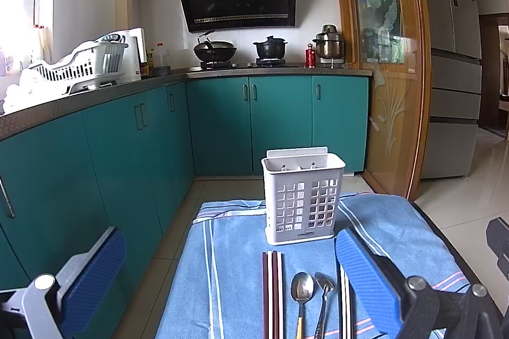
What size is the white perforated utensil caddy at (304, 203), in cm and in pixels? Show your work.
Real size ~ 18.4 cm
Endpoints: (302, 148), (307, 241)
Size in pixels = sqrt((307 - 302)**2 + (241 - 148)**2) = 93 px
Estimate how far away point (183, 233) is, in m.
1.314
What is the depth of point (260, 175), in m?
1.869
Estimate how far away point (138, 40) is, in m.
1.077
